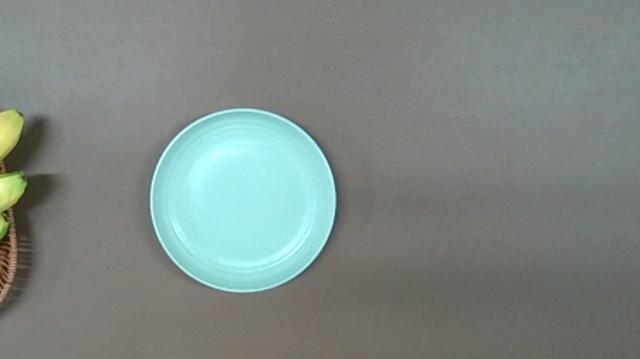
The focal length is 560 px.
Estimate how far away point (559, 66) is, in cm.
58.5
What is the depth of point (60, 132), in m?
0.609
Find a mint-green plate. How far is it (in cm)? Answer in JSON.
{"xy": [244, 182], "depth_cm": 61.2}
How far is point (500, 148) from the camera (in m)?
0.603
